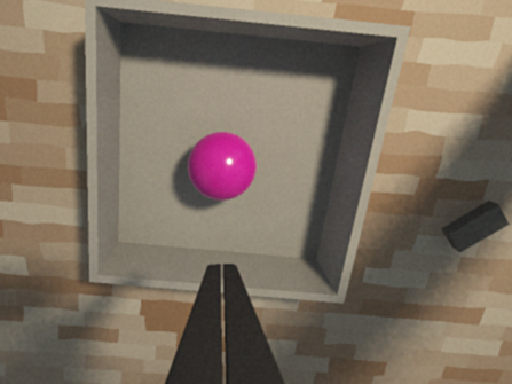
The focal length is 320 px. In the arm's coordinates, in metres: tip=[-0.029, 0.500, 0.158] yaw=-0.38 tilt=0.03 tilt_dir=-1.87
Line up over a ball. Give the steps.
Ball: pixel (221, 165)
Where the gripper would land: (219, 182)
Error right in the picture: about 0.001 m
Error up in the picture: about 0.013 m
Picture right, in the arm's axes = (cos(yaw), sin(yaw)) = (cos(-0.38), sin(-0.38)) = (0.929, -0.371)
Picture up, in the arm's axes = (-sin(yaw), cos(yaw)) = (0.371, 0.929)
Move = error right * picture right + error up * picture up = 0.001 * (0.929, -0.371) + 0.013 * (0.371, 0.929) = (0.006, 0.012) m
New position = tip + move = (-0.029, 0.500) + (0.006, 0.012) = (-0.023, 0.512) m
Length of the move = sqrt(0.006^2 + 0.012^2) = 0.013 m
Already lined up (within 0.02 m)? 0.013 < 0.02, so yes
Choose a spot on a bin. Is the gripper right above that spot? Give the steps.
Bin: pixel (250, 91)
Where the gripper would land: (219, 182)
Error right in the picture: about 0.028 m
Error up in the picture: about 0.065 m
Picture right, in the arm's axes = (cos(yaw), sin(yaw)) = (cos(-0.38), sin(-0.38)) = (0.929, -0.371)
Picture up, in the arm's axes = (-sin(yaw), cos(yaw)) = (0.371, 0.929)
Move = error right * picture right + error up * picture up = 0.028 * (0.929, -0.371) + 0.065 * (0.371, 0.929) = (0.050, 0.050) m
New position = tip + move = (-0.029, 0.500) + (0.050, 0.050) = (0.021, 0.550) m
Length of the move = sqrt(0.050^2 + 0.050^2) = 0.071 m
Lined up (within 0.02 m)? 0.071 >= 0.02, so no
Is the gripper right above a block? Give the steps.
Block: pixel (475, 226)
Where the gripper would land: (219, 182)
Error right in the picture: about 0.239 m
Error up in the picture: about -0.062 m
Picture right, in the arm's axes = (cos(yaw), sin(yaw)) = (cos(-0.38), sin(-0.38)) = (0.929, -0.371)
Picture up, in the arm's axes = (-sin(yaw), cos(yaw)) = (0.371, 0.929)
Move = error right * picture right + error up * picture up = 0.239 * (0.929, -0.371) + (-0.062) * (0.371, 0.929) = (0.199, -0.146) m
New position = tip + move = (-0.029, 0.500) + (0.199, -0.146) = (0.170, 0.354) m
Length of the move = sqrt(0.199^2 + (-0.146)^2) = 0.247 m
Lined up (within 0.02 m)? 0.247 >= 0.02, so no
